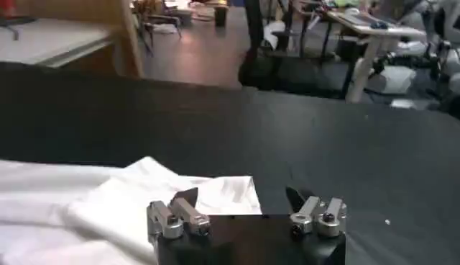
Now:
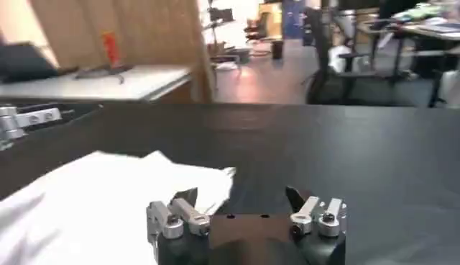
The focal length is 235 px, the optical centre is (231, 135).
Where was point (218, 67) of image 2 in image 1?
[155, 29]
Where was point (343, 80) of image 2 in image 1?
[272, 59]
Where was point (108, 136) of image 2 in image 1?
out of view
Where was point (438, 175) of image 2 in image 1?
[303, 160]
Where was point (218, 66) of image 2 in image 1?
[154, 28]
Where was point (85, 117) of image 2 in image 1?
out of view
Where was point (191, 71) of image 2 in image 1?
[112, 34]
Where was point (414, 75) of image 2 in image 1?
[337, 57]
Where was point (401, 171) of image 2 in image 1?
[277, 156]
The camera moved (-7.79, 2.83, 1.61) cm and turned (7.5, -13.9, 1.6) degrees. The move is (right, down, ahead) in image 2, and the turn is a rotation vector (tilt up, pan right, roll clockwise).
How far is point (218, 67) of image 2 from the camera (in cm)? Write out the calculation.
Same point in image 1: (155, 29)
Lens distortion: small
With the camera's turn undone = (155, 29) rotated by (-7.5, 13.9, -1.6) degrees = (214, 69)
Disparity in x = 214 − 218 = -4 px, too small to triangulate
Depth by eye ≈ 492.2 cm
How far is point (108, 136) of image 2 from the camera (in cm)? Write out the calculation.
Same point in image 1: out of view, so can't triangulate
Depth by eye ≈ 56.2 cm
